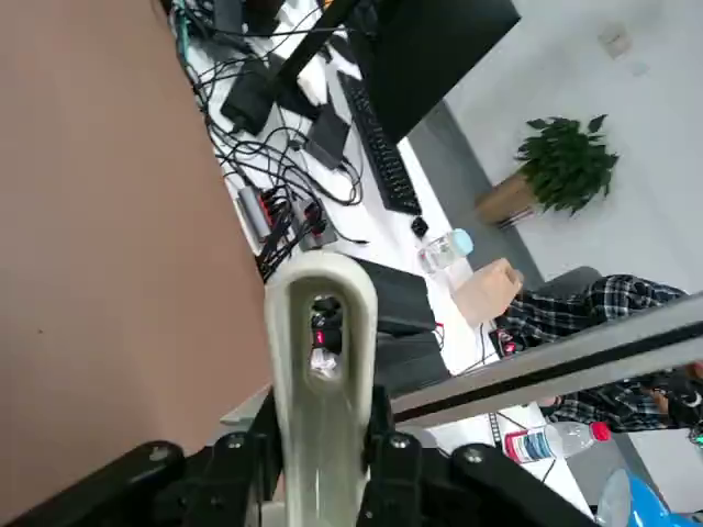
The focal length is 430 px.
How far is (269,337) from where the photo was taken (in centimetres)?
12.3

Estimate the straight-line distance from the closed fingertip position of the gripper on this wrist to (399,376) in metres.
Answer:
0.575

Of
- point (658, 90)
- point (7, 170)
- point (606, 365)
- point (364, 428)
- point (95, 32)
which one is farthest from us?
point (658, 90)

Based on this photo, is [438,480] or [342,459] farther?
[342,459]

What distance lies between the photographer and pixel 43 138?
533 mm

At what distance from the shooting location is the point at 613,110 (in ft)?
9.447

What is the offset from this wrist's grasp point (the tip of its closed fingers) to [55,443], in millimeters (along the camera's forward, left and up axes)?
(255, 281, -118)

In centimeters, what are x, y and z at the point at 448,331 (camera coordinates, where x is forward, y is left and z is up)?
(96.3, -21.5, -13.9)

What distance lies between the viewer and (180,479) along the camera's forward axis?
101mm

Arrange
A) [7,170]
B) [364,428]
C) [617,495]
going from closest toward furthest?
[364,428]
[7,170]
[617,495]

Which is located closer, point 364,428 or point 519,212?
point 364,428

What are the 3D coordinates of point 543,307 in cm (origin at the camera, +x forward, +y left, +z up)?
(132.0, -59.0, -11.9)

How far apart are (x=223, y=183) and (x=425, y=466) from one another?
0.667 meters

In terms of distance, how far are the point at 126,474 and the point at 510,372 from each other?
13.39 inches

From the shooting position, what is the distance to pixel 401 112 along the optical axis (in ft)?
2.796

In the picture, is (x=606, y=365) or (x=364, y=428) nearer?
(x=364, y=428)

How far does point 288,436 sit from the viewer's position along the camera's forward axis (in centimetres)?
13.2

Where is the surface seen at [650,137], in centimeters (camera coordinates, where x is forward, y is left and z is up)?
(277.3, -195.3, 86.7)

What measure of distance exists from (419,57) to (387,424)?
81.5 centimetres

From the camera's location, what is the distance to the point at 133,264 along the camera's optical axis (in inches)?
21.32

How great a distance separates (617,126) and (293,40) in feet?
8.867

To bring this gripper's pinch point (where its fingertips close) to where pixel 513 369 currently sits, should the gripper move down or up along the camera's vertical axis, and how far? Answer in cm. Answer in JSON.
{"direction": "down", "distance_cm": 3.7}

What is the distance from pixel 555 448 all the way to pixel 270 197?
0.702 m

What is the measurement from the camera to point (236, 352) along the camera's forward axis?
1.920ft

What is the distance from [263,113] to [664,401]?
140.9 cm

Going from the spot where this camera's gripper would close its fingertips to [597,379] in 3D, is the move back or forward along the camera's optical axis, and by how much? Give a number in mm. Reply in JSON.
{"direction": "forward", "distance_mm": 175}

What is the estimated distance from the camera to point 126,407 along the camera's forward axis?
1.525 feet
